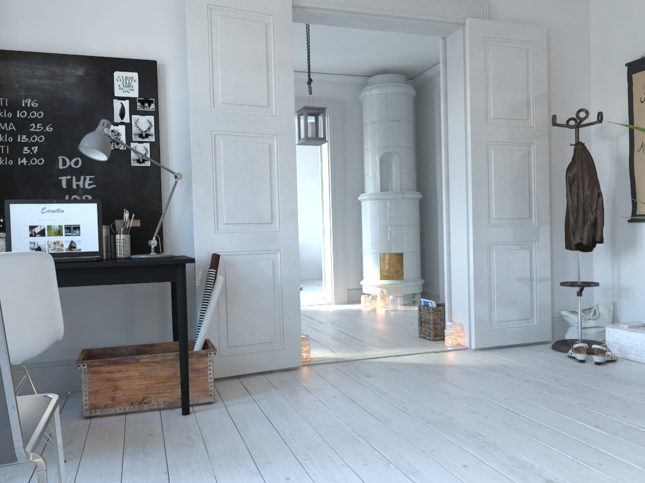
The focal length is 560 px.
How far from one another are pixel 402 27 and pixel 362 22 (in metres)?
0.32

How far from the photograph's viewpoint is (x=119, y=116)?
3.22 m

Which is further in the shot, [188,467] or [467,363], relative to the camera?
[467,363]

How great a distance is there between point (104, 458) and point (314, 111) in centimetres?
363

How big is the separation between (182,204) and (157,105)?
59 centimetres

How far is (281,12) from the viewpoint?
347cm

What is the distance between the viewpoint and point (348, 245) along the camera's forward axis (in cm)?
698

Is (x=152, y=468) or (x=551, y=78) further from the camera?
(x=551, y=78)

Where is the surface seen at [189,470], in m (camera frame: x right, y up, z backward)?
(-0.49, -0.81, -2.05)

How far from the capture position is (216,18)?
3.30 meters

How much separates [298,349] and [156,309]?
0.91 m

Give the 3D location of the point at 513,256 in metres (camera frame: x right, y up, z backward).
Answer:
(1.39, -0.04, -4.05)

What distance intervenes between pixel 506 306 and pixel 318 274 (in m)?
7.15

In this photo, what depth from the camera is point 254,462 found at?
2116mm

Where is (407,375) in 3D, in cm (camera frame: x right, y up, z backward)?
(51, -74, -334)

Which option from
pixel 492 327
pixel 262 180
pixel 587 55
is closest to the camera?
pixel 262 180

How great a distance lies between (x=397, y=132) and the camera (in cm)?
653

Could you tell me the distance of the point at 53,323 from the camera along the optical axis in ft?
7.03

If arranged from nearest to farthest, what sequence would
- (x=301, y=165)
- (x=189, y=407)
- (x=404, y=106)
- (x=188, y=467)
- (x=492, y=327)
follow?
(x=188, y=467)
(x=189, y=407)
(x=492, y=327)
(x=404, y=106)
(x=301, y=165)

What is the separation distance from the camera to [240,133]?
336cm

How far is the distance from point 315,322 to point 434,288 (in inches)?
81.8

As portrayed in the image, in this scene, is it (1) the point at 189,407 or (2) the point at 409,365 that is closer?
(1) the point at 189,407

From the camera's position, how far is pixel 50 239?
2.82m
